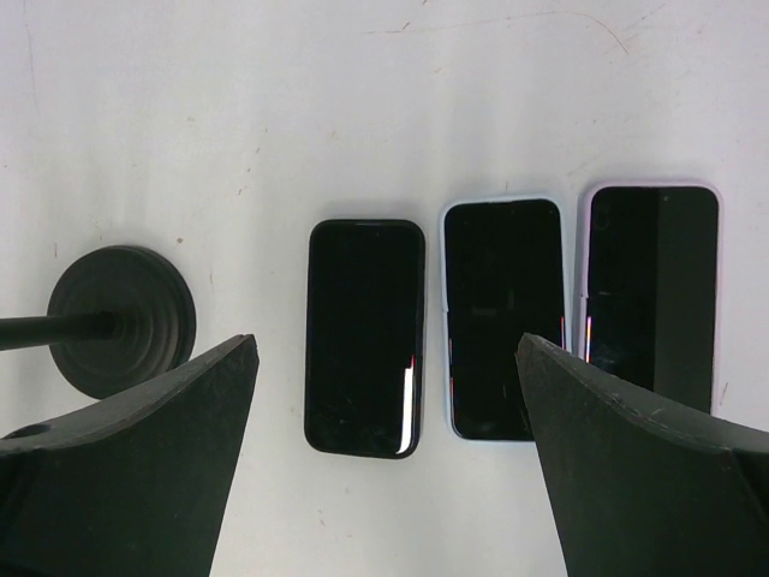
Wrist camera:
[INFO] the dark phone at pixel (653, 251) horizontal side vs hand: right
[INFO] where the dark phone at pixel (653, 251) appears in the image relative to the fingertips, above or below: above
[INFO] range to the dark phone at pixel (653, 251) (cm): 27.0
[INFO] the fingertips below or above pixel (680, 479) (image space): above
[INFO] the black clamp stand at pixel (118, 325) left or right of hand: left
